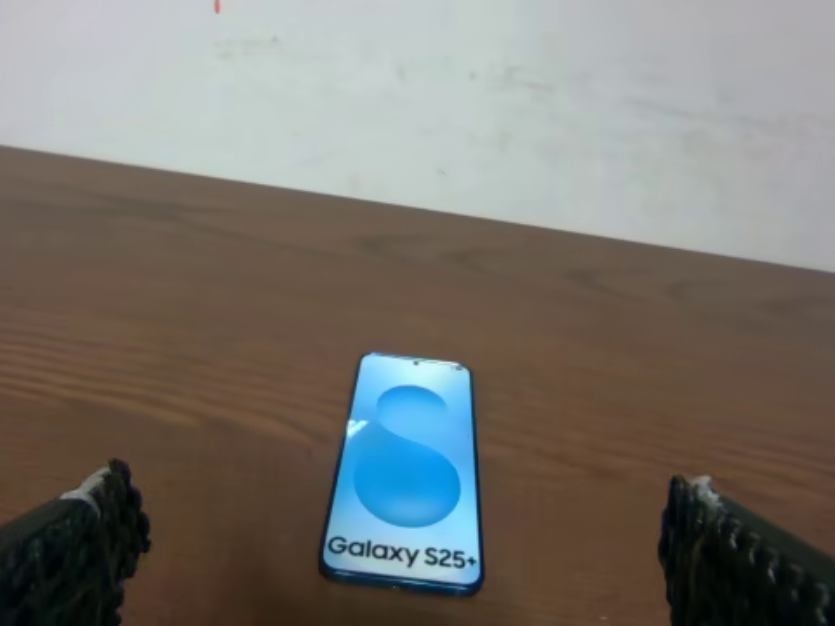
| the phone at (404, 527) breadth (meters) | 0.074 |
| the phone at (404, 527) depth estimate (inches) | 10.5 |
